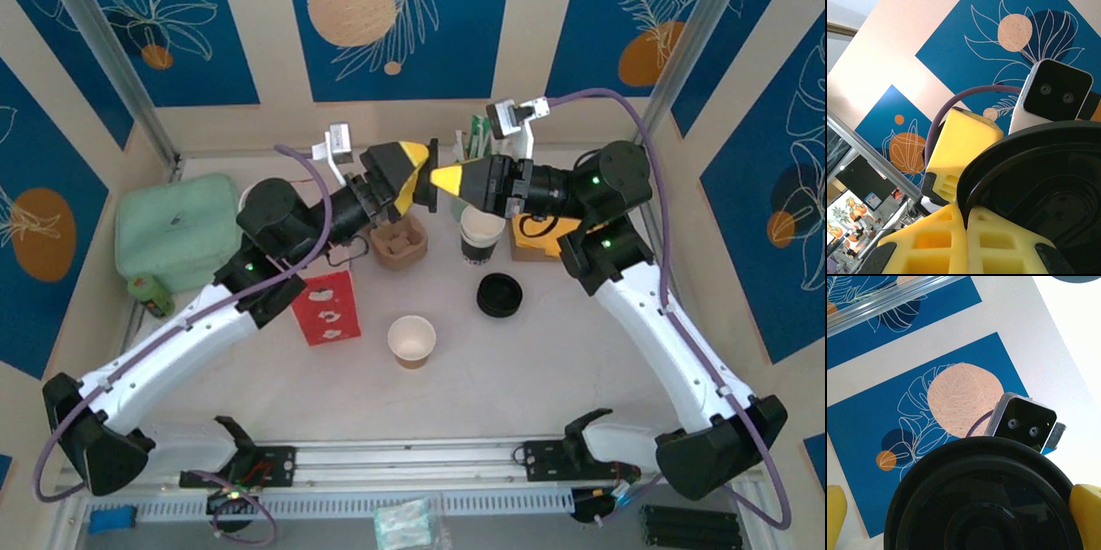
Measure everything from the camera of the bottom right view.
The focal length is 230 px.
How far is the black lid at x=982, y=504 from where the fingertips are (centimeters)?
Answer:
1.4 centimetres.
